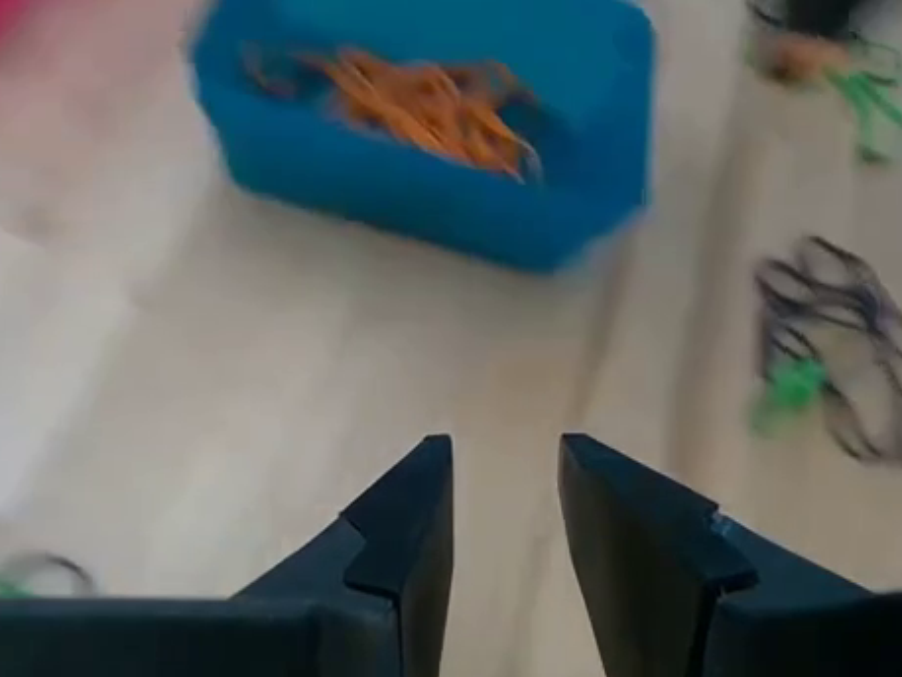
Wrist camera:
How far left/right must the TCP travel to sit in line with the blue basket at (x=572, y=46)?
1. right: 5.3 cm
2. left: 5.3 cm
1.
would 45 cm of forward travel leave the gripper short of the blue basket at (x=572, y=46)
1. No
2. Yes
1.
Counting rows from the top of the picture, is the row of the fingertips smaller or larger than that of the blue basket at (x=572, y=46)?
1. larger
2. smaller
1.
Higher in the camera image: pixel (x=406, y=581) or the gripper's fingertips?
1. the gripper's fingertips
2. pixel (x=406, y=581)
1.
